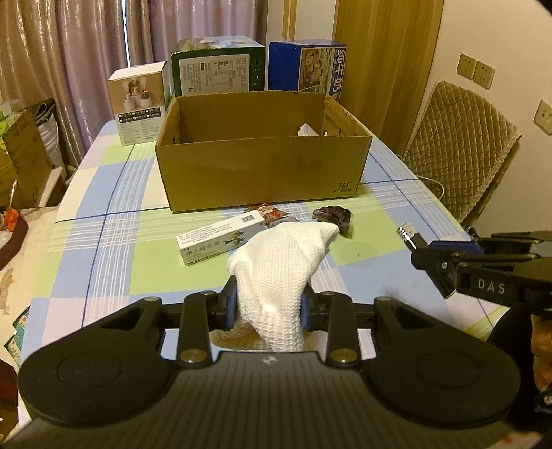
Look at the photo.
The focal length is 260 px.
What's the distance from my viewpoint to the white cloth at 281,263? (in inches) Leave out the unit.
5.5
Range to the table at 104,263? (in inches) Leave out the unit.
13.3
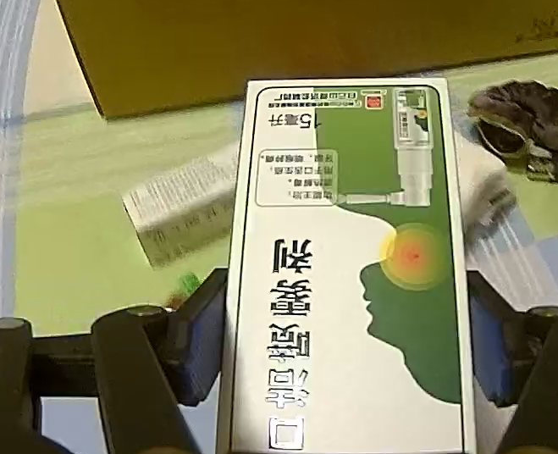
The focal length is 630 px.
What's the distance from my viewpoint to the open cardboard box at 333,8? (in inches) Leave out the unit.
13.9
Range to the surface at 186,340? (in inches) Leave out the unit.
4.5
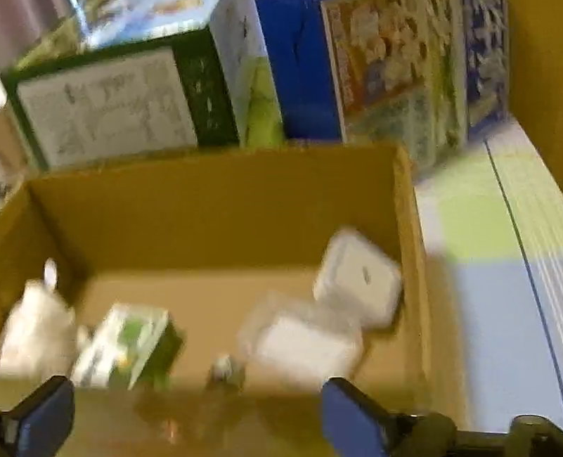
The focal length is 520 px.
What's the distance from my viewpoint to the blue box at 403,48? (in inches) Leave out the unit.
18.4
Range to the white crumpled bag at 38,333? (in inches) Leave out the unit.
14.6
